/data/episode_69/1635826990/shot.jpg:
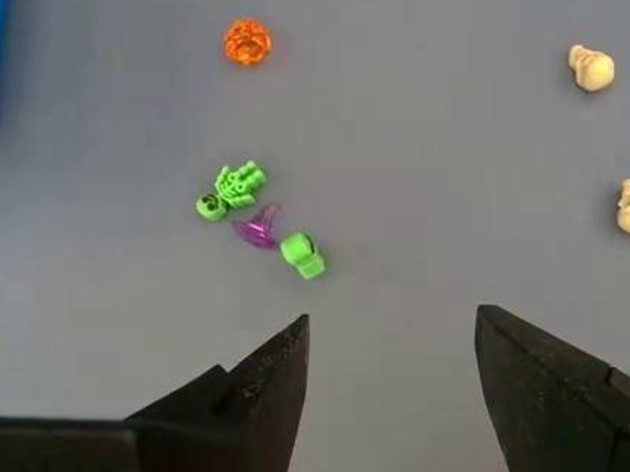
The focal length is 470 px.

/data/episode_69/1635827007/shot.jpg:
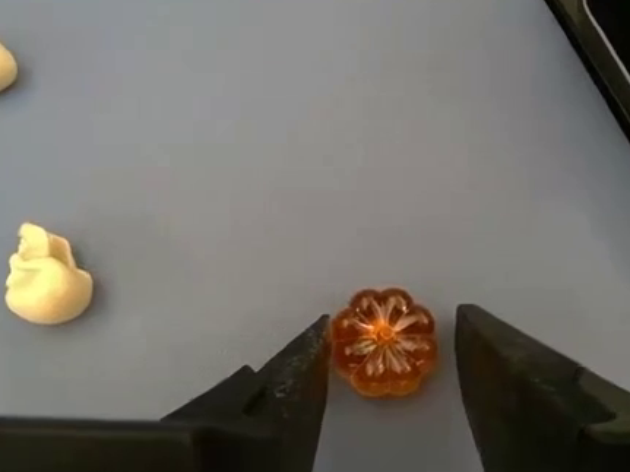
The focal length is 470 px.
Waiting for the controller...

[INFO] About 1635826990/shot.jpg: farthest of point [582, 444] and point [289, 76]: Point [289, 76]
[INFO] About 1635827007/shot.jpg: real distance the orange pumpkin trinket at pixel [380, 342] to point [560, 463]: 4.4 centimetres
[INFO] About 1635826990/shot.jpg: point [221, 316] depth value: 21.8 centimetres
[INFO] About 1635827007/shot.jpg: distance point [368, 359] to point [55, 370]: 7.1 centimetres
